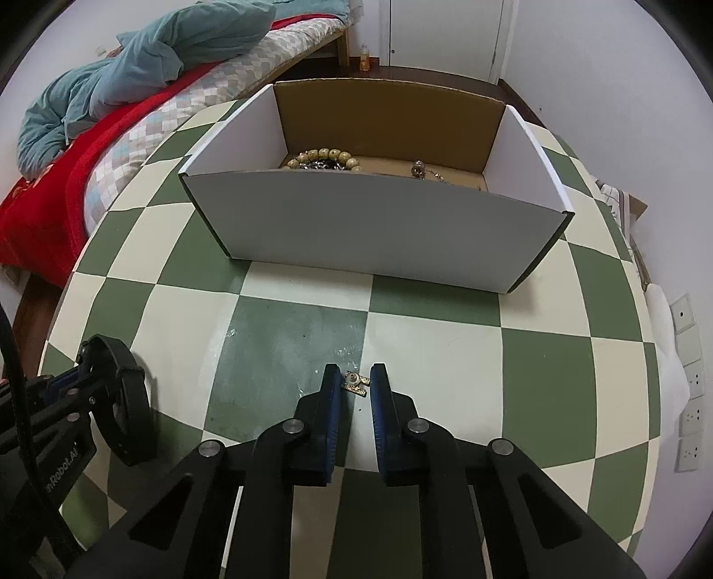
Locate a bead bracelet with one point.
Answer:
(321,157)

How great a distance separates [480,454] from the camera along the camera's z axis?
0.063 metres

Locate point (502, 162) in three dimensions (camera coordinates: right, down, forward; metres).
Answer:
(0.104, -0.098, 0.154)

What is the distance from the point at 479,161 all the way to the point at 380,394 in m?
0.196

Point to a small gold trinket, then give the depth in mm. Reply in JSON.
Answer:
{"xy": [354, 382], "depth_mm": 128}

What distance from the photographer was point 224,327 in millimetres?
143

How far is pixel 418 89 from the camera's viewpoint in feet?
0.474

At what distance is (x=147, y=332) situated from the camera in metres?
0.142

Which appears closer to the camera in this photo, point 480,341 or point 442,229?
point 442,229

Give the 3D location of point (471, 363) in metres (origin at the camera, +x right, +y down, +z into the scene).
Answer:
(0.060, 0.031, 0.130)

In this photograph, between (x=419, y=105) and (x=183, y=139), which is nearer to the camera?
(x=419, y=105)

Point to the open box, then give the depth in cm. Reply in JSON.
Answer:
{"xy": [379, 232], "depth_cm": 12.1}

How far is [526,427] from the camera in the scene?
11.3 centimetres

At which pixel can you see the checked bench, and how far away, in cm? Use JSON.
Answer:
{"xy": [437, 352], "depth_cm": 13.4}

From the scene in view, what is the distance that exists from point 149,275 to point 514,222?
0.752 ft

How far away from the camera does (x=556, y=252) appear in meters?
0.161

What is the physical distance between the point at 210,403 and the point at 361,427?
79mm

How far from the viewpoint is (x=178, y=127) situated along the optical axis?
0.283 m

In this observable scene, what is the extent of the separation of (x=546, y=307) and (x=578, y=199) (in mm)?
154

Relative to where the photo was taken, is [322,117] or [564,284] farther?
[322,117]

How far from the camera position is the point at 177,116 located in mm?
318
